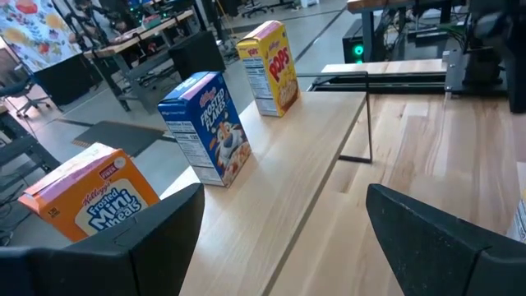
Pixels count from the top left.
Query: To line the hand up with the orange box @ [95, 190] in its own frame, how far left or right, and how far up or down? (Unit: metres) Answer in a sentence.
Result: The in-plane displacement from the gripper axis to the orange box @ [95, 190] amounts to 0.145 m left and 0.047 m down.
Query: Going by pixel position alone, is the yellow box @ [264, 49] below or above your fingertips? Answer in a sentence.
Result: The yellow box @ [264, 49] appears above the fingertips in the picture.
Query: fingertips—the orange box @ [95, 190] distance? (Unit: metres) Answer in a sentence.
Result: From the end effector fingertips to the orange box @ [95, 190] it is 0.177 m.
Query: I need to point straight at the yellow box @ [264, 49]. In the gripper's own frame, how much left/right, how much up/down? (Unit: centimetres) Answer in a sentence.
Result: The in-plane displacement from the gripper axis to the yellow box @ [264, 49] amounts to 1.2 cm left and 6.0 cm up.
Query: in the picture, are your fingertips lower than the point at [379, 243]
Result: No.
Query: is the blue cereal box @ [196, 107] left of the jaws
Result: Yes
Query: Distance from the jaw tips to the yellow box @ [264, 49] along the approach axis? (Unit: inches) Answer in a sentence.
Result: Moving straight along its axis, the tool tip reaches the level of the yellow box @ [264, 49] after 11.5 in.
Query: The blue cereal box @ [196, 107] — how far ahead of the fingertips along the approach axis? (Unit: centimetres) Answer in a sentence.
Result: In the gripper's forward direction, the gap from the tips to the blue cereal box @ [196, 107] measures 17.1 cm.
